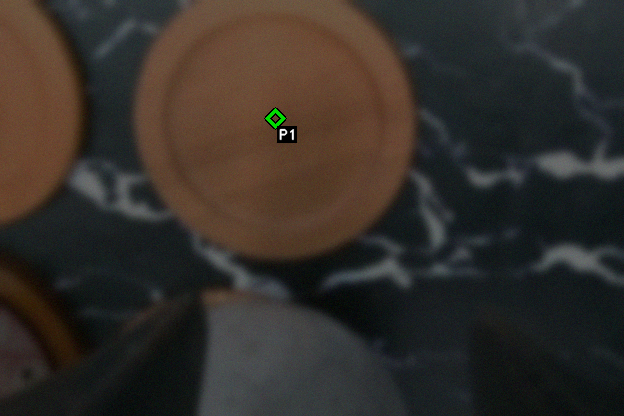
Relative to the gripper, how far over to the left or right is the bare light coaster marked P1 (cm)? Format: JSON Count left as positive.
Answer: {"left_cm": 2.0}
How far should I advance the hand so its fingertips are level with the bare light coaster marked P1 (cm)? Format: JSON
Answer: {"estimate_cm": 9.0}
